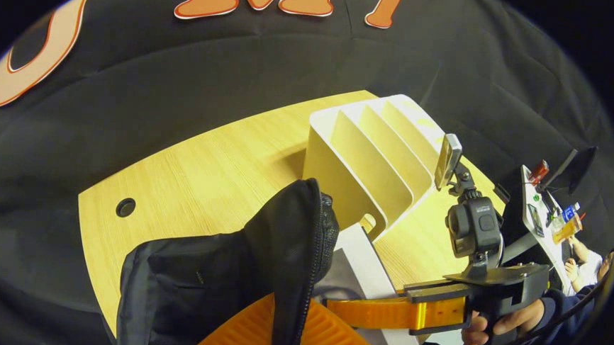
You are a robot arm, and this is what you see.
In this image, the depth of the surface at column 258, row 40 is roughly 43.0 centimetres.
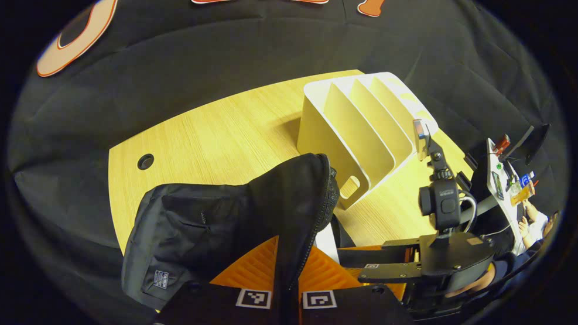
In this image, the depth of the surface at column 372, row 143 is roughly 34.5 centimetres.
